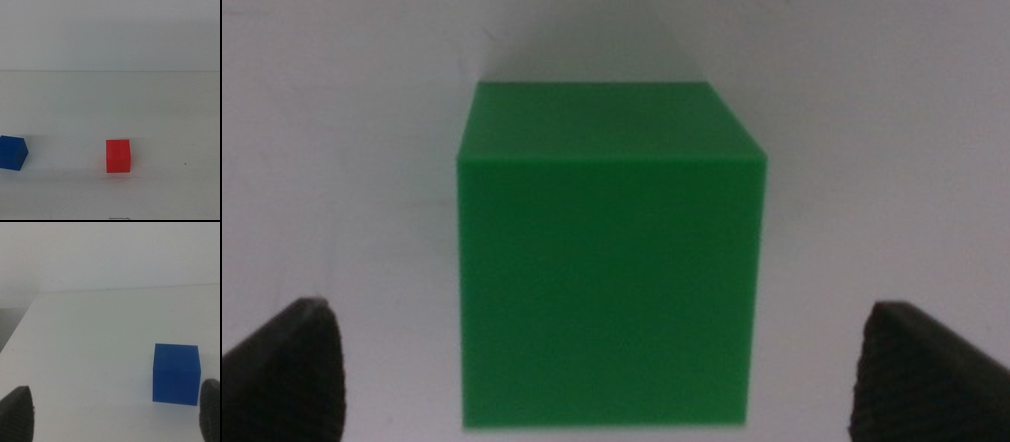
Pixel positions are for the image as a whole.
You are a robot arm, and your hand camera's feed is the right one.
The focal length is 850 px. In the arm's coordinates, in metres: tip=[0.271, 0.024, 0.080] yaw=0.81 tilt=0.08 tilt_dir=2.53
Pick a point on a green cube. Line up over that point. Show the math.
Green cube: at (610, 249)
Spot straight below the gripper: (598, 295)
Gap right in the picture ≈ 0.002 m
Gap up in the picture ≈ 0.008 m
Picture right, in the arm's axes = (cos(yaw), sin(yaw)) = (cos(0.81), sin(0.81)) = (0.689, 0.724)
Picture up, in the arm's axes = (-sin(yaw), cos(yaw)) = (-0.724, 0.689)
Move = gap right × picture right + gap up × picture up = 0.002 × (0.689, 0.724) + 0.008 × (-0.724, 0.689) = (-0.004, 0.007) m
New position = tip + move = (0.271, 0.024) + (-0.004, 0.007) = (0.267, 0.031) m
Length of the move = √((-0.004)² + 0.007²) = 0.008 m
Lined up before moving (within 0.02 m)? 0.008 < 0.02, so yes
